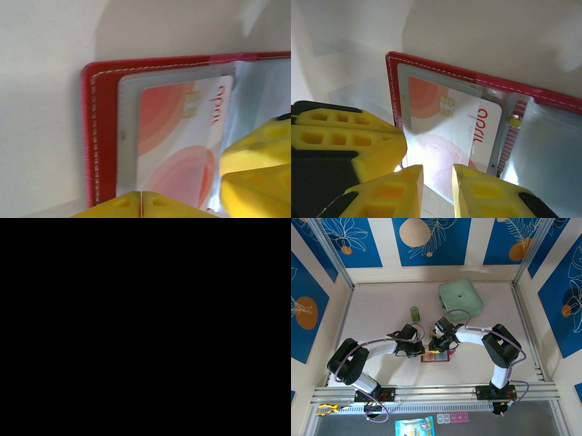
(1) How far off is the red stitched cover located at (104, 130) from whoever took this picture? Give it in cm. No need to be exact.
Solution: 8 cm.
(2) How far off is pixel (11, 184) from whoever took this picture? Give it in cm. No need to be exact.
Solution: 7 cm.
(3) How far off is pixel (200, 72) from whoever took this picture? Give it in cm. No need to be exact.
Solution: 10 cm.
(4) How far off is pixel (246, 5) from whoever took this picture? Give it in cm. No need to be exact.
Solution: 11 cm.
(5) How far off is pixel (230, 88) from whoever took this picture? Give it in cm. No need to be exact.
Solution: 12 cm.
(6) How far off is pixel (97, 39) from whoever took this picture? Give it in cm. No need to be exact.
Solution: 7 cm.
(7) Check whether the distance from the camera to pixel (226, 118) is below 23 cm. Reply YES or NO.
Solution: YES.
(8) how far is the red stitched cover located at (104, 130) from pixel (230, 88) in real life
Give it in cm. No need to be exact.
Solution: 7 cm.
